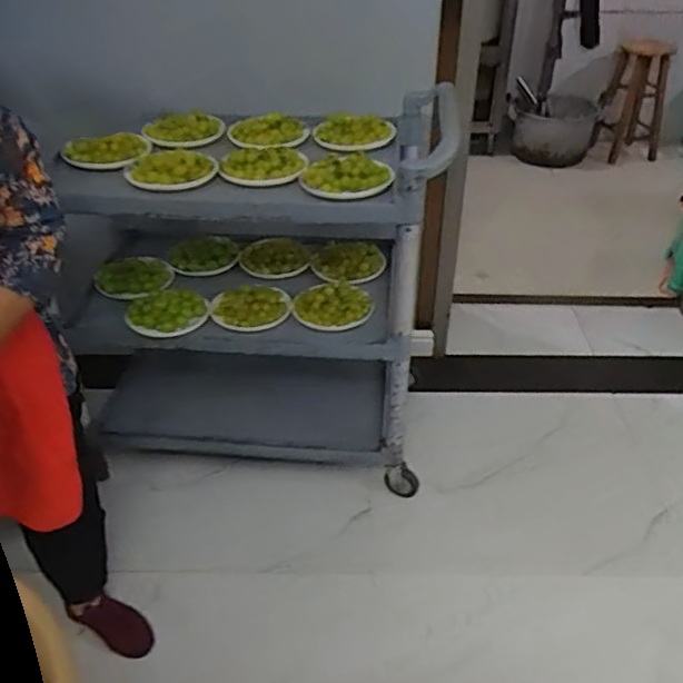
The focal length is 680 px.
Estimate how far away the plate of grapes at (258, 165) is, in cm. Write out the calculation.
Opposite edges: (219, 166), (308, 164)
Real span ≈ 19.4 cm
Span in pixels = √((308 - 219)² + (166 - 164)²) = 89 px
Distance = focal length · real span / span in pixels = 680 · 19.4 / 89 = 148.2 cm
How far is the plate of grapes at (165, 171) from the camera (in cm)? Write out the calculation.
Opposite edges: (124, 171), (218, 170)
Real span ≈ 20.8 cm
Span in pixels = √((218 - 124)² + (171 - 170)²) = 94 px
Distance = focal length · real span / span in pixels = 680 · 20.8 / 94 = 150.5 cm
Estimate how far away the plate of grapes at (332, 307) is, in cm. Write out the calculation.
Opposite edges: (291, 313), (373, 302)
Real span ≈ 20.0 cm
Span in pixels = √((373 - 291)² + (313 - 302)²) = 83 px
Distance = focal length · real span / span in pixels = 680 · 20.0 / 83 = 163.9 cm
